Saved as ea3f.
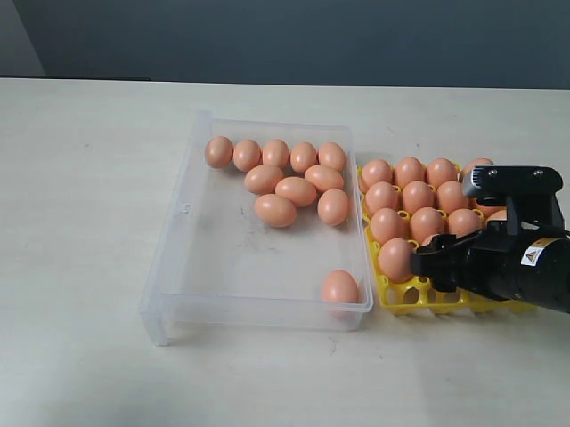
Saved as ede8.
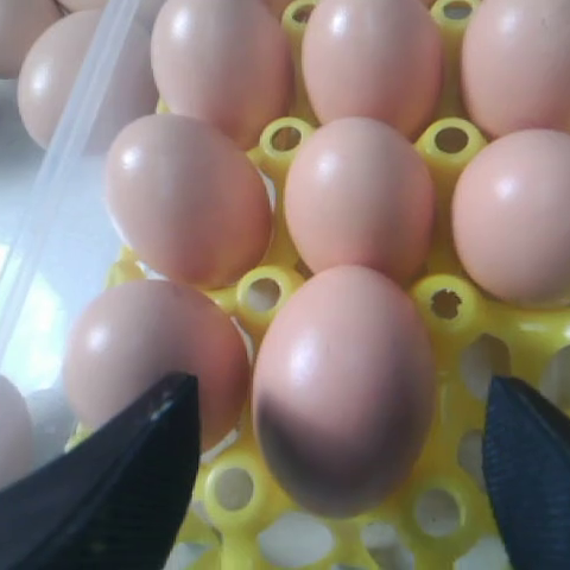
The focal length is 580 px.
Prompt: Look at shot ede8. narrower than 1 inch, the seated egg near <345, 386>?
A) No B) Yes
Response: A) No

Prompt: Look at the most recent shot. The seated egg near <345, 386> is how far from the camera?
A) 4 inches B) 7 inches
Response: A) 4 inches

